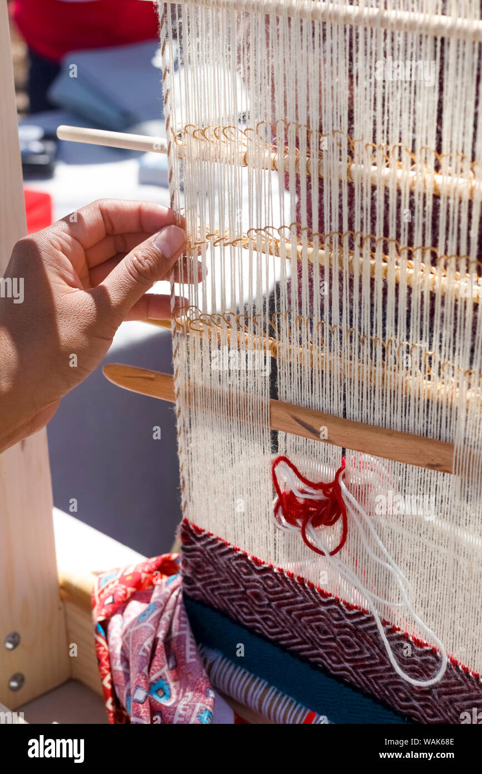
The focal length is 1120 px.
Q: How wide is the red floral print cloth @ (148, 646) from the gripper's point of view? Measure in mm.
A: approx. 75 millimeters
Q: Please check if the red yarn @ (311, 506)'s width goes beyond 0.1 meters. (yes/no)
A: no
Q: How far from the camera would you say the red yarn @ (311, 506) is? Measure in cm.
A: approx. 75.8 centimeters
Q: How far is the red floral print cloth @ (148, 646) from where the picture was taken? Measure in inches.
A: approx. 33.5 inches
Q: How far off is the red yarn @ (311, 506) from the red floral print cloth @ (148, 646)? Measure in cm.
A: approx. 19.1 centimeters
